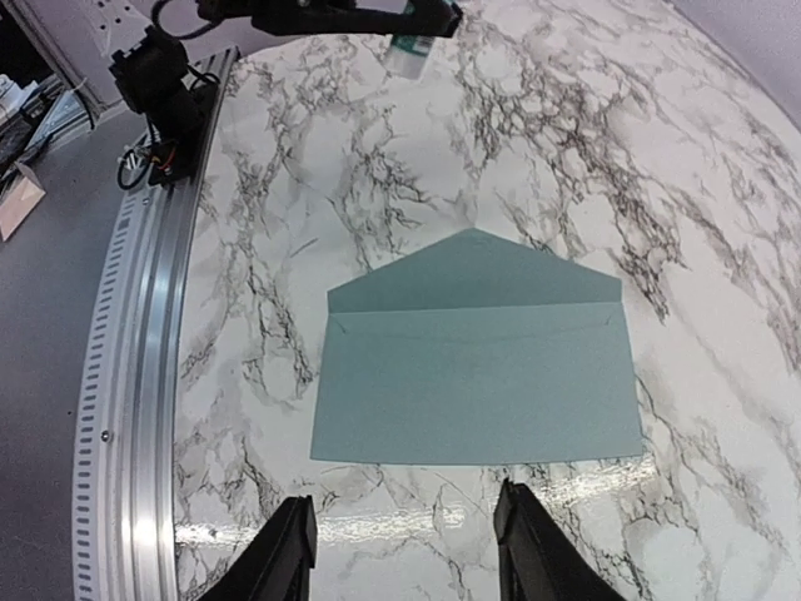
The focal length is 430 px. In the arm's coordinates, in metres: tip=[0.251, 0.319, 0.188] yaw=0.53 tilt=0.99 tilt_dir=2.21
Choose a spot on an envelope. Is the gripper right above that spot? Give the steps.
Envelope: pixel (479, 351)
Spot straight below the gripper: (440, 522)
Error right in the picture ≈ 0.033 m
Error up in the picture ≈ 0.113 m
Picture right, in the arm's axes = (cos(yaw), sin(yaw)) = (cos(0.53), sin(0.53)) = (0.863, 0.506)
Picture up, in the arm's axes = (-sin(yaw), cos(yaw)) = (-0.506, 0.863)
Move = error right * picture right + error up * picture up = 0.033 * (0.863, 0.506) + 0.113 * (-0.506, 0.863) = (-0.029, 0.114) m
New position = tip + move = (0.251, 0.319) + (-0.029, 0.114) = (0.222, 0.433) m
Distance to move = sqrt((-0.029)^2 + 0.114^2) = 0.118 m
Lined up (within 0.02 m)? 0.118 >= 0.02, so no
